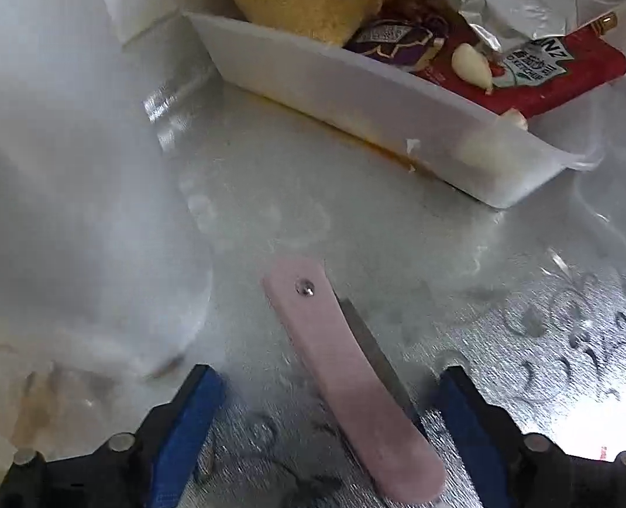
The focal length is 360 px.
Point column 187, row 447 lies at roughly 3.4 inches from the camera.
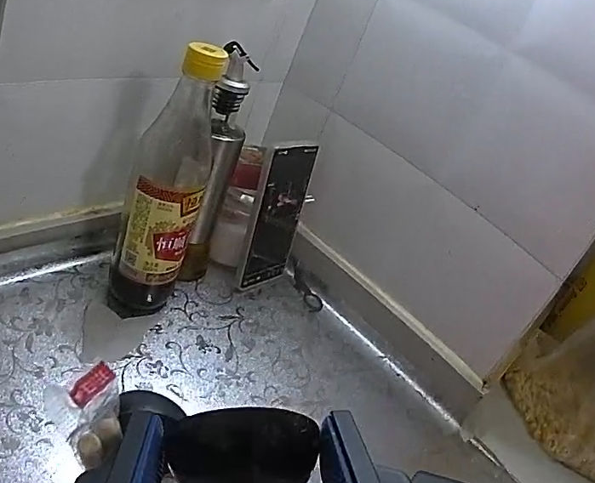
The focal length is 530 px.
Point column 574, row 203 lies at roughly 16.2 inches from the camera.
